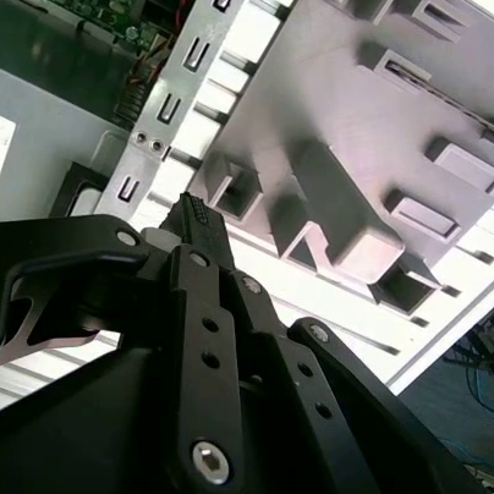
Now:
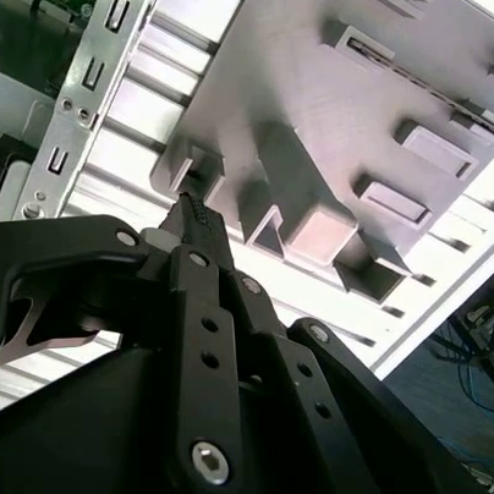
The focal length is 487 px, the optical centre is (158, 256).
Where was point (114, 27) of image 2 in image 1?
[192, 66]
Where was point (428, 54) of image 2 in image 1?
[462, 75]
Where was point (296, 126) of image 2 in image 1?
[331, 144]
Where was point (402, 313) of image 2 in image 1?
[427, 323]
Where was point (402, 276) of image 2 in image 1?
[432, 289]
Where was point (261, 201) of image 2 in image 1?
[295, 216]
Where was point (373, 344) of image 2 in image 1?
[397, 352]
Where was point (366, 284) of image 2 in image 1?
[394, 296]
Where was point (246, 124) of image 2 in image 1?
[280, 141]
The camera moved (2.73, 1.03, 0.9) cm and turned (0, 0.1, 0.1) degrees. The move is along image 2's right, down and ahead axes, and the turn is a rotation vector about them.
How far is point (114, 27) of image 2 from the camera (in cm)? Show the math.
In image 1: (192, 66)
Lens distortion: small
Corrected for the turn = (192, 66) rotated by (0, -0.1, -0.1) degrees = (191, 66)
Shift in x = 191 - 114 = 77 px
Pixels from centre = 191 - 158 = 33 px
Depth = (focal length * move right - pixels from centre * move ahead) / shift = (487 * 2.73 - 33 * 0.9) / 77 = (1329.51 - 29.7) / 77 = 1299.81 / 77 = 16.9 cm
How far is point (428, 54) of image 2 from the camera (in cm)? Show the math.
In image 1: (462, 75)
Lens distortion: small
Corrected for the turn = (462, 75) rotated by (0, -0.1, -0.1) degrees = (461, 75)
Shift in x = 461 - 428 = 33 px
Pixels from centre = 461 - 158 = 303 px
Depth = (focal length * move right - pixels from centre * move ahead) / shift = (487 * 2.73 - 303 * 0.9) / 33 = (1329.51 - 272.7) / 33 = 1056.81 / 33 = 32.0 cm
